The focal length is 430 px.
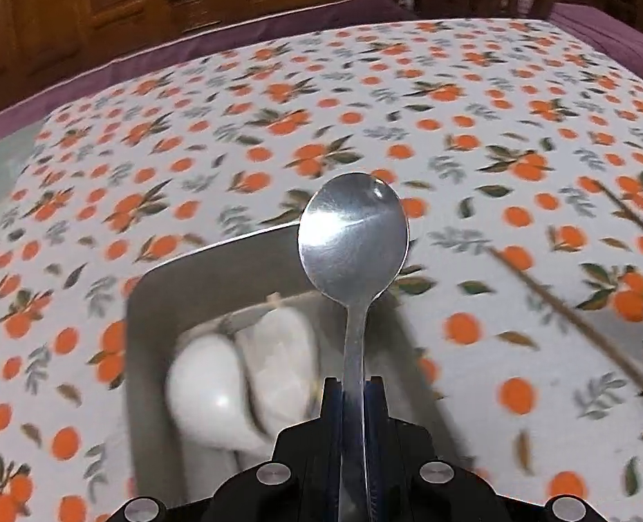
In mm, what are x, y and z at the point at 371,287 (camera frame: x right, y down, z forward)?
(17, 9, 142)

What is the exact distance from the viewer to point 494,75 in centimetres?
43.2

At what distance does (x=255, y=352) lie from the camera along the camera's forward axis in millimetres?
201

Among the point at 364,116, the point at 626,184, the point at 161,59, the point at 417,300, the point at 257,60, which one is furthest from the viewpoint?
the point at 161,59

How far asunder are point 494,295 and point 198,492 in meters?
0.194

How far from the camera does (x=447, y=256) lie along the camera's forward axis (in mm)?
258

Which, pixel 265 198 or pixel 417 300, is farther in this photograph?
pixel 265 198

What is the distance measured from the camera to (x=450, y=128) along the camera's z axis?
1.173 feet

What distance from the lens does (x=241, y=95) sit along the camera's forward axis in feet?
1.455

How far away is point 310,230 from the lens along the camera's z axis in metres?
0.147

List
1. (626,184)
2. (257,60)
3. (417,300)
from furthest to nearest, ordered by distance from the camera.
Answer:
1. (257,60)
2. (626,184)
3. (417,300)

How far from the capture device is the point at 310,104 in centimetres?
40.8

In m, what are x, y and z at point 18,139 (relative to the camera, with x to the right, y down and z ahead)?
(-0.457, -0.187, 0.500)

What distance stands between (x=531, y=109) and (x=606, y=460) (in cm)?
34.4

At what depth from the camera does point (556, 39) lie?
53.5 cm

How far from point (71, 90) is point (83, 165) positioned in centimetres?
73.1

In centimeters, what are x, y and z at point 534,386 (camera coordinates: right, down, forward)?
(11.0, 6.5, 19.4)

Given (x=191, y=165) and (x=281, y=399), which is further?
(x=191, y=165)

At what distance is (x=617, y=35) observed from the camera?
821 mm

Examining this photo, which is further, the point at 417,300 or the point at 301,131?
the point at 301,131

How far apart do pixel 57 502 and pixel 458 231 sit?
30.1 cm

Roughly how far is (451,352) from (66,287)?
0.271 meters

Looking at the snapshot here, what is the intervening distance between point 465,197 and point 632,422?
0.191 meters
